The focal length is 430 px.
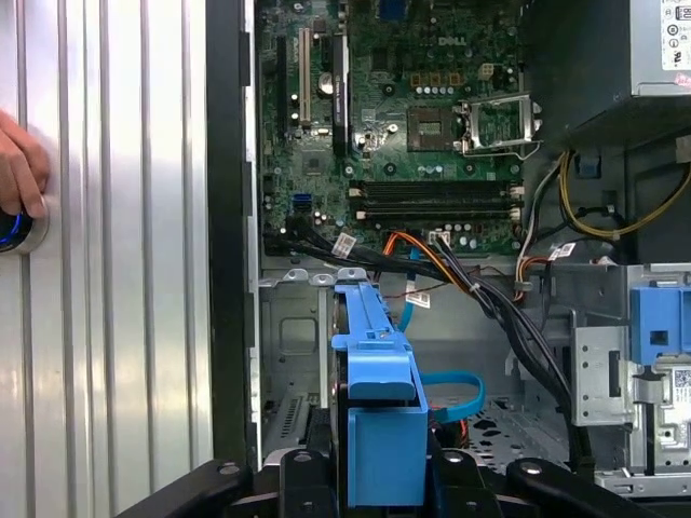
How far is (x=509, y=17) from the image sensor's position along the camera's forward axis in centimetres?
40.3

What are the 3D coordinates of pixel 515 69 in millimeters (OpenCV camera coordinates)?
(164, -184, 403)

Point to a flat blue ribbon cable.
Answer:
(462,379)

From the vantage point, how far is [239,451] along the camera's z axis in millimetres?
244

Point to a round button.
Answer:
[8,229]

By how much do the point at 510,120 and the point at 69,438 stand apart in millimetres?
526

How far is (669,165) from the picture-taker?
1.175 ft

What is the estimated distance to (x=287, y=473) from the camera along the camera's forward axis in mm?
106

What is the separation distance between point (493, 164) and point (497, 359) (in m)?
0.190

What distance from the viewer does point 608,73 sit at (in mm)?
285

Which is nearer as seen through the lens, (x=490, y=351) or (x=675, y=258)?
(x=675, y=258)

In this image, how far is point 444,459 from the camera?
0.114m

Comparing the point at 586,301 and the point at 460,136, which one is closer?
the point at 586,301

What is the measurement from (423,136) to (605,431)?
278mm

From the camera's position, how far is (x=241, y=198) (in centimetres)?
24.6

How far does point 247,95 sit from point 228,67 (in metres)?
0.018

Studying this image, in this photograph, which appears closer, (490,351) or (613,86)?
(613,86)

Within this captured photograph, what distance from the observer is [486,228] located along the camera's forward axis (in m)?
0.402

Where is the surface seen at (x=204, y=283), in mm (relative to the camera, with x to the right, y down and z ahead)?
(-135, 19, 419)
